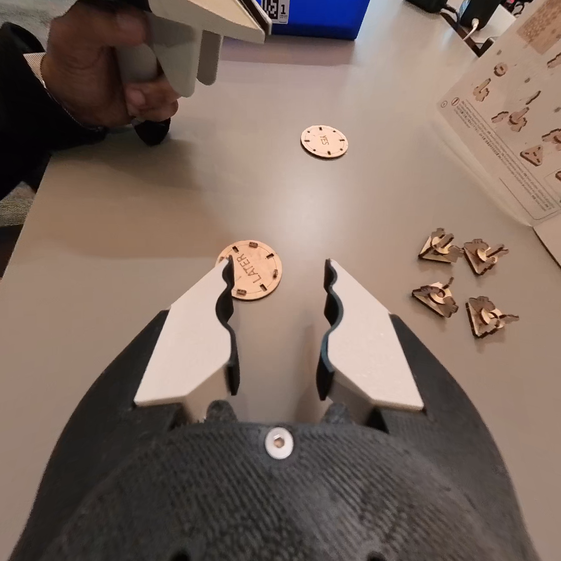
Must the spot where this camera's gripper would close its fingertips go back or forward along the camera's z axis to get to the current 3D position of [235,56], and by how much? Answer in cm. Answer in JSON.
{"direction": "forward", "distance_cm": 17.1}

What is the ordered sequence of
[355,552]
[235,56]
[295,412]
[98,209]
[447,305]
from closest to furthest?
[355,552], [295,412], [447,305], [98,209], [235,56]

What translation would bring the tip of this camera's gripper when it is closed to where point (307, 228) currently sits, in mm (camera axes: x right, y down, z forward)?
(25, -32, 59)

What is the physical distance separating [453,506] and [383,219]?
0.716 feet

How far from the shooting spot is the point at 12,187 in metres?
0.229

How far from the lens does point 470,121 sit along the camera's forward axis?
0.856 feet

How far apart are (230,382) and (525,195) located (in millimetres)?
326

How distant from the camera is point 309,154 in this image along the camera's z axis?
0.254m

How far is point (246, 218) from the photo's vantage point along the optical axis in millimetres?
210

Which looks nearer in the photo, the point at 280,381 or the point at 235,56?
the point at 280,381

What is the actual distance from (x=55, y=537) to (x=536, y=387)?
25.9cm

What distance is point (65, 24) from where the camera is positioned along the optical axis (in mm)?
149

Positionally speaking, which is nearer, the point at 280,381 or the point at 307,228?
the point at 280,381

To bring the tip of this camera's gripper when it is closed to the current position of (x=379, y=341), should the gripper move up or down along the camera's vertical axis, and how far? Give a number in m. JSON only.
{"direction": "down", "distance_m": 0.035}

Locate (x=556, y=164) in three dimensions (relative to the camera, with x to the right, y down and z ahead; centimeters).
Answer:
(25.2, -10.6, 21.5)

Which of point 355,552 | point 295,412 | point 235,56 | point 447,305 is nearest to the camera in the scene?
point 355,552

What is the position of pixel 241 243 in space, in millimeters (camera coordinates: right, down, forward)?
(-33, -31, 196)

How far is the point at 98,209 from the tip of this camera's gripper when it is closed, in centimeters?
16.9

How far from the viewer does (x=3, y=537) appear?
0.115 metres

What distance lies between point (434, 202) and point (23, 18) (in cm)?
294.2

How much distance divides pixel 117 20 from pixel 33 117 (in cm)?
12.9

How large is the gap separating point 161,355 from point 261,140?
25.4cm

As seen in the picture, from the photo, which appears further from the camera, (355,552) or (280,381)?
(280,381)

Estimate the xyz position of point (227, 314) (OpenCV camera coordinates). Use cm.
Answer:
(-2.4, 1.6, 10.9)

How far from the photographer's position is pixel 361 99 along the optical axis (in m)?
0.308

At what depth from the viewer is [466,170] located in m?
0.266

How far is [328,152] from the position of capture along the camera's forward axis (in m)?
0.253
